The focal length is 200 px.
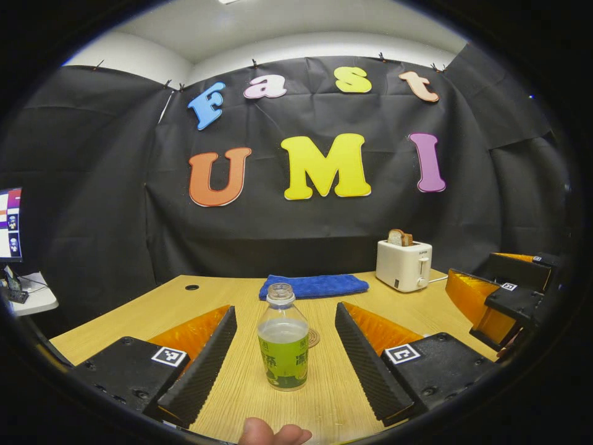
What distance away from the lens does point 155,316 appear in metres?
0.344

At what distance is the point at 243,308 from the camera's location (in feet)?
1.491

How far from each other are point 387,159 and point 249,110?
66.4 cm

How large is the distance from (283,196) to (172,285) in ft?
1.813

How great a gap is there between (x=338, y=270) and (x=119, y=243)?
0.929m

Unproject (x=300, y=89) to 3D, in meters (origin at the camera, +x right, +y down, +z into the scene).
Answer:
(0.032, -0.728, 0.746)

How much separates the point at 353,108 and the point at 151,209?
3.454 feet

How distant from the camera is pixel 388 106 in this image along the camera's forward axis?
712 mm

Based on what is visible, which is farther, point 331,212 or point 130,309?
point 331,212

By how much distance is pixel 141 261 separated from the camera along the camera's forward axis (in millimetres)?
670

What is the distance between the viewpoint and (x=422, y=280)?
472 mm

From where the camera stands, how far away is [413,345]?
0.213 feet

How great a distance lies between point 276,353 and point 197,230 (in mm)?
677

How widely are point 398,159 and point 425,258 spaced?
0.472 m

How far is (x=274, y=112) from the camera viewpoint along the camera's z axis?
740mm

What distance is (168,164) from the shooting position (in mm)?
761

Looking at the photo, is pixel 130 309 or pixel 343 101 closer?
pixel 130 309

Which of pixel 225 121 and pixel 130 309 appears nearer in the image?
pixel 130 309

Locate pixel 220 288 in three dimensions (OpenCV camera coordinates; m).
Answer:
(-0.246, 0.248, 0.580)

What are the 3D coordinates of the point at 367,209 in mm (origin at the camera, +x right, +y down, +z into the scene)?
(263, -57, 700)

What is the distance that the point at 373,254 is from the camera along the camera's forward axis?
2.343 ft
